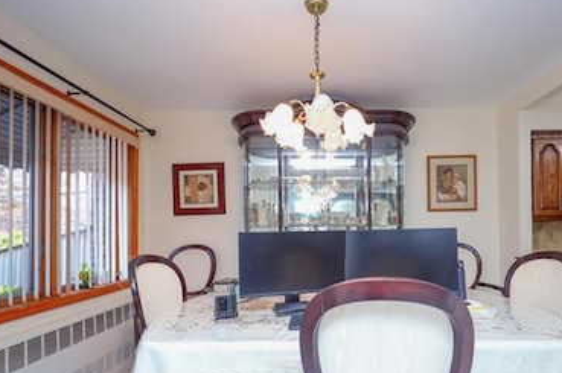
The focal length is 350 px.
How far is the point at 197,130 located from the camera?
11.7 ft

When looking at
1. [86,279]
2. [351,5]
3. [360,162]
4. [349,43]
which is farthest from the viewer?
[360,162]

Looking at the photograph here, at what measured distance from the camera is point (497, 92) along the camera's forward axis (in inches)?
115

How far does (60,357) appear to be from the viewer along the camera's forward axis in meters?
2.19

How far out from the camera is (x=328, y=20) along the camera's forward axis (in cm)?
203

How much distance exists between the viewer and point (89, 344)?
2.45 m

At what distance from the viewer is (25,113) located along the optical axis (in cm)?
233

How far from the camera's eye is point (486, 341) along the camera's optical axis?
42.2 inches

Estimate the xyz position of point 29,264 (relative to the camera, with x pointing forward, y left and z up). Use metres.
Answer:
(2.28, 1.51, -0.50)

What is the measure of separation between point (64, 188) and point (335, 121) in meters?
1.94

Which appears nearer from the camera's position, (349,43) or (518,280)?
(518,280)

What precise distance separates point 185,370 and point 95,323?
1672 millimetres

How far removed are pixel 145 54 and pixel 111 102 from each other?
2.68ft

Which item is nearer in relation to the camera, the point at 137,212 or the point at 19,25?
the point at 19,25

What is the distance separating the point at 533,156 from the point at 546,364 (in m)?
2.42

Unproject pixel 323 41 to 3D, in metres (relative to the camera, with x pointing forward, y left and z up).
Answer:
(2.26, -0.29, 0.87)

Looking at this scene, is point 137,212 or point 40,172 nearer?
point 40,172

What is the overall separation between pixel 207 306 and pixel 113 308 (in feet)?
4.43

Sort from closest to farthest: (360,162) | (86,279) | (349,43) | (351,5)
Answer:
(351,5) → (349,43) → (86,279) → (360,162)

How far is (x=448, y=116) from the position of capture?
3295 millimetres

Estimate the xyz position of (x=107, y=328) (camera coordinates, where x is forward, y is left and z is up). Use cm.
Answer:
(266, 128, -109)

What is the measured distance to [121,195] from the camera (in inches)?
126

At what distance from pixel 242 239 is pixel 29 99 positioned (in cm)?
166
